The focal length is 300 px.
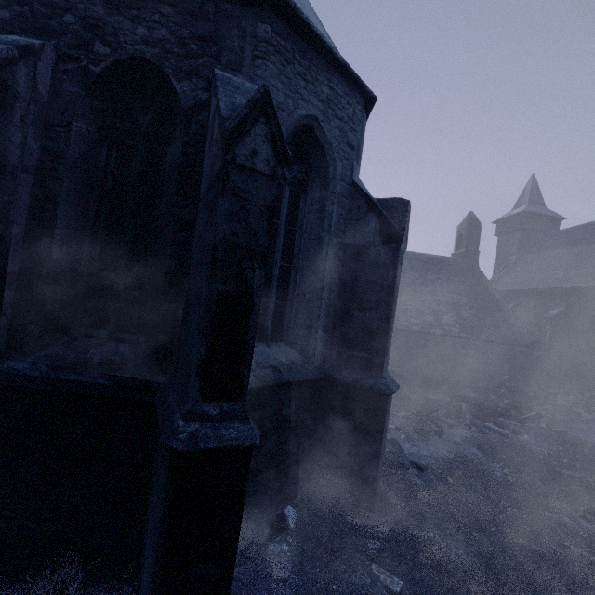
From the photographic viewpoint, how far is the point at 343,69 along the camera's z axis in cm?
493

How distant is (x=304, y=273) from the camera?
5.16 meters

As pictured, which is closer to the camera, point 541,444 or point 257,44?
point 257,44

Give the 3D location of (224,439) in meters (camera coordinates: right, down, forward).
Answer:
(-0.60, 1.16, 2.43)

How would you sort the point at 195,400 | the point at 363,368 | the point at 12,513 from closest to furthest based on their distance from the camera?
1. the point at 195,400
2. the point at 12,513
3. the point at 363,368

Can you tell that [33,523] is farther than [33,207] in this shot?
No

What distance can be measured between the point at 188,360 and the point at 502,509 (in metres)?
6.21

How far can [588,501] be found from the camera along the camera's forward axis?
6172 mm

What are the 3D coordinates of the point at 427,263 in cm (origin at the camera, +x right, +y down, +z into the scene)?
(1046, -274, 2400)

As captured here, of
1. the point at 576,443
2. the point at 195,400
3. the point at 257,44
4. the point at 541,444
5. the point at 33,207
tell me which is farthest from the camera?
the point at 541,444

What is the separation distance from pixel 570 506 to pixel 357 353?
5.59m

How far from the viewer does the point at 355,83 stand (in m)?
5.19

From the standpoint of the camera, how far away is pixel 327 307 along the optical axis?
17.1 ft

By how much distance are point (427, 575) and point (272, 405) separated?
2834 mm

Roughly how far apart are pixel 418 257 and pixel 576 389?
13413mm

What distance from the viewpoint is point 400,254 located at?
201 inches

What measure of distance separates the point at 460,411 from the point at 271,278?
33.6 feet

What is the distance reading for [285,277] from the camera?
17.0 ft

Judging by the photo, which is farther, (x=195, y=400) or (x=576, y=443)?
(x=576, y=443)

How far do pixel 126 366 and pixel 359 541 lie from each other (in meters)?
4.00

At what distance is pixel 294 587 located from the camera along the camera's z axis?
3.41m

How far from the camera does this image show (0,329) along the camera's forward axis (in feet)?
11.6

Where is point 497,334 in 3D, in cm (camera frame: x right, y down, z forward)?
(1252, 230, 1859)
